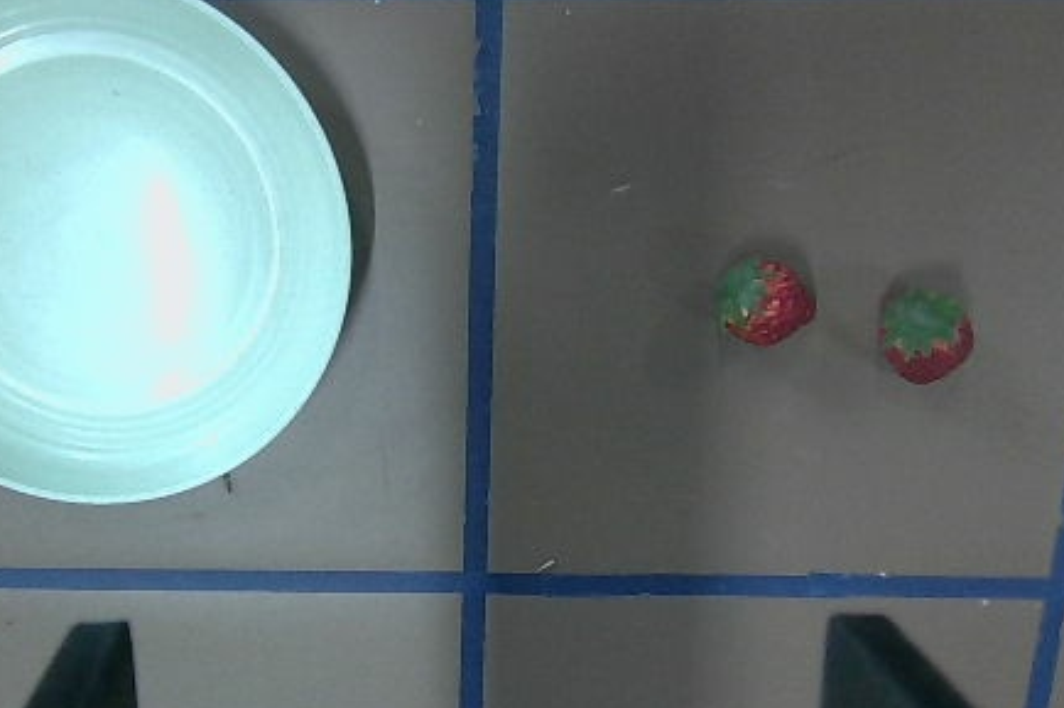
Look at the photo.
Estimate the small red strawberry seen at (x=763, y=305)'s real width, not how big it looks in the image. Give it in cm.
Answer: about 3.1 cm
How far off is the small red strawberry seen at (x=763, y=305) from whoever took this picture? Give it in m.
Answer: about 0.410 m
